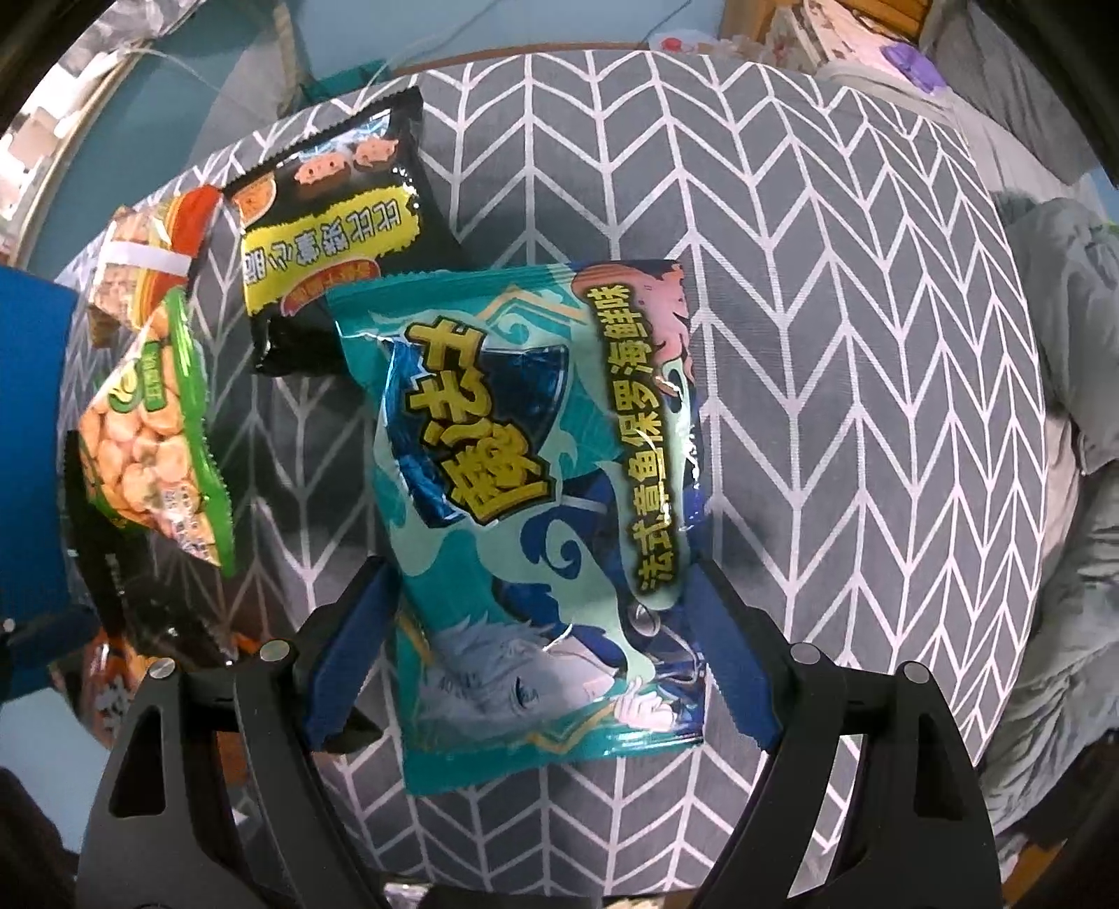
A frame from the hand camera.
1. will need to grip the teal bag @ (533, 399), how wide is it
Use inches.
The teal bag @ (533, 399): about 3.1 inches.
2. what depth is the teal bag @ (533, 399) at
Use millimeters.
Roughly 100 millimeters.
